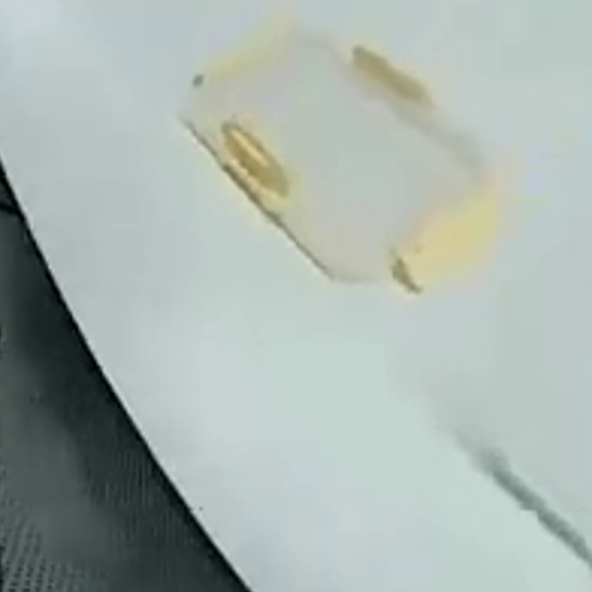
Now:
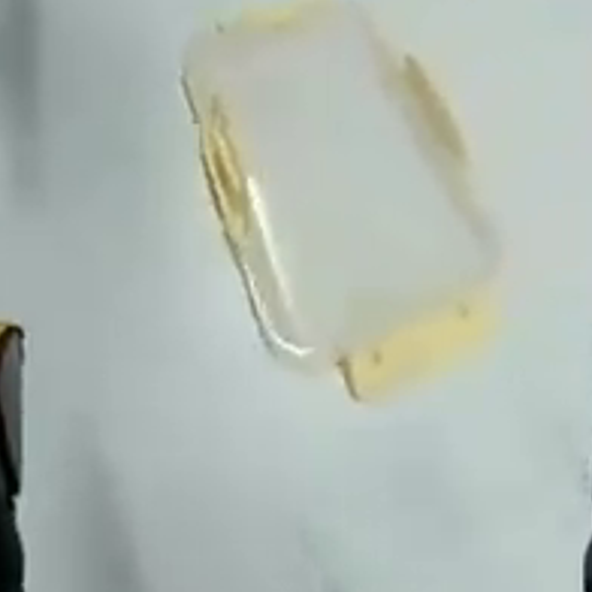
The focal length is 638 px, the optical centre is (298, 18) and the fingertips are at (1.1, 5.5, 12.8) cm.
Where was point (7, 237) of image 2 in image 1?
[85, 271]
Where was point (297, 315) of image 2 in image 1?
[344, 248]
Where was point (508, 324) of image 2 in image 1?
[517, 210]
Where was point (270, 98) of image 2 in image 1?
[262, 111]
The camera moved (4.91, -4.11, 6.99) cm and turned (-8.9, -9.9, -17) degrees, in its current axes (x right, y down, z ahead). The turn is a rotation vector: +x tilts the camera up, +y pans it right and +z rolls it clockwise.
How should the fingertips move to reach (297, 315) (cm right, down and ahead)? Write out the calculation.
In image 1: (344, 248)
Lens distortion: large, but it has little effect on this depth
Corrected for the turn = (344, 248) rotated by (8.9, 9.9, 17) degrees = (397, 165)
Shift in y = 165 - 315 = -150 px
Pixels from centre = 165 - 18 = 147 px
Depth = (focal length * move down - pixels from centre * move ahead) / shift = (638 * (-4.11) - 147 * 6.99) / (-150) = (-2622.18 - 1027.53) / (-150) = -3649.71 / (-150) = 24.3 cm
Right of the camera ~ 0.0 cm
Down from the camera ~ 12.2 cm
From the fingertips = (right, down, depth) - fingertips = (0.0, 12.2, 24.3) - (1.1, 5.5, 12.8) = (-1.1, 6.7, 11.5) cm
Would the fingertips close on that exact spot? no
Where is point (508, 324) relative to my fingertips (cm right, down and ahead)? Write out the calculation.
In image 1: (517, 210)
Lens distortion: too large to triangulate
Depth ~ 23.1 cm
Right of the camera ~ 8.7 cm
Down from the camera ~ 12.6 cm
From the fingertips = (right, down, depth) - fingertips = (8.7, 12.6, 23.1) - (1.1, 5.5, 12.8) = (7.6, 7.1, 10.3) cm
Would the fingertips close on that exact spot? no
